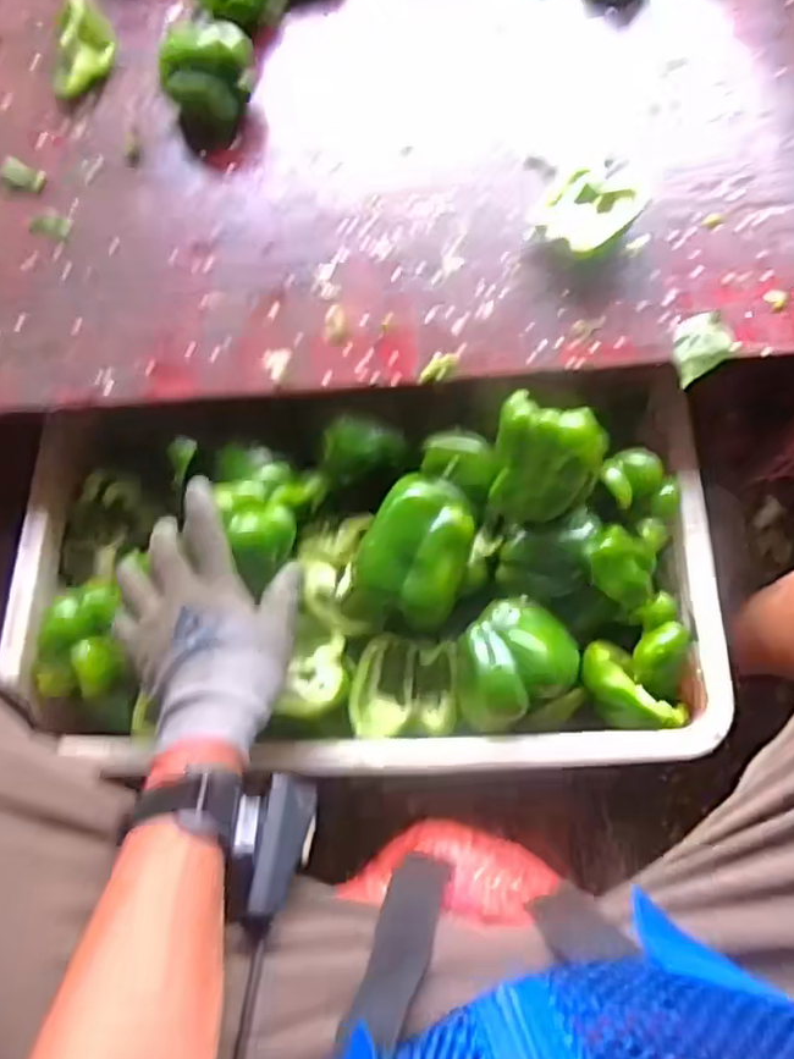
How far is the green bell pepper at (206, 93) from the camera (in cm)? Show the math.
Edges: (206, 17), (206, 153)
True span ~ 11.1 cm
Span in the image = 153 - 17 = 136 px
Focal length ~ 790 px
Distance from the camera = focal length * true span / span in the image = 790 * 11.1 / 136 = 64.5 cm
